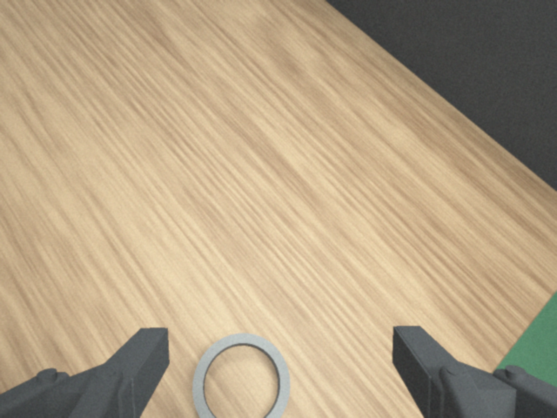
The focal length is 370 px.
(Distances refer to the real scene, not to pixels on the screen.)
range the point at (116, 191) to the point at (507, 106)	55.2 centimeters.
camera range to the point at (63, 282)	41.5 centimeters.
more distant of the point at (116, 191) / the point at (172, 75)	The point at (172, 75).
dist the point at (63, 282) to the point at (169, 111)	26.6 centimeters.
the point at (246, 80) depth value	57.9 centimeters.
